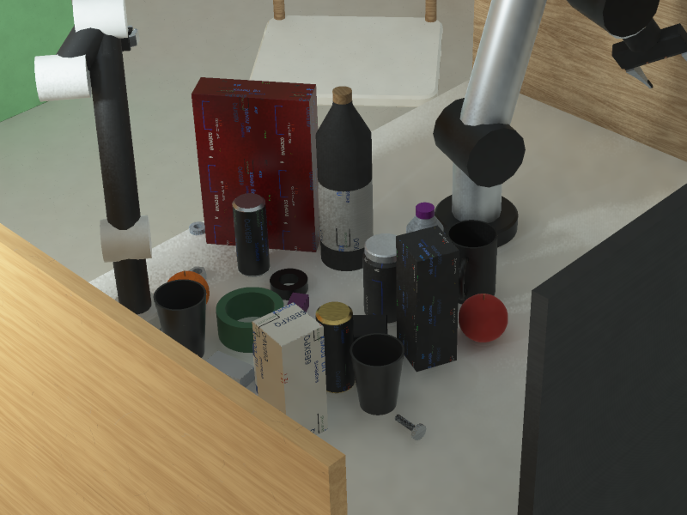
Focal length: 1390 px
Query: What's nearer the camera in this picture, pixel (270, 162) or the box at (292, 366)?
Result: box at (292, 366)
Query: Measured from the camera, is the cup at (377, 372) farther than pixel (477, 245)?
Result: no
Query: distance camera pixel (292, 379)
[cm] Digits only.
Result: 187
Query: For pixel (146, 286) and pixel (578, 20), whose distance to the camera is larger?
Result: pixel (578, 20)
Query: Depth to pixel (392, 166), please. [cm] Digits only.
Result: 254
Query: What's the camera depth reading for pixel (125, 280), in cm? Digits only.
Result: 210
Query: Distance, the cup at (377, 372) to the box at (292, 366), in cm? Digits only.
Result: 14
